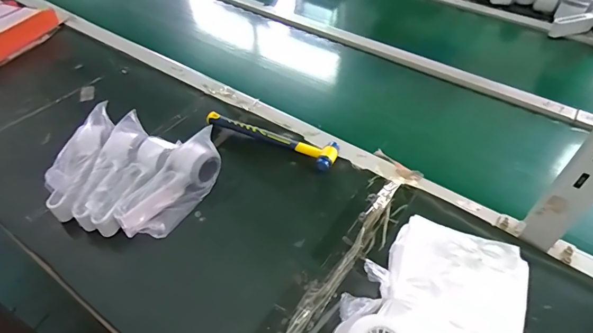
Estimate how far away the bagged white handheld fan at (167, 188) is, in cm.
55.9
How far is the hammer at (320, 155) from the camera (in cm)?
66.8
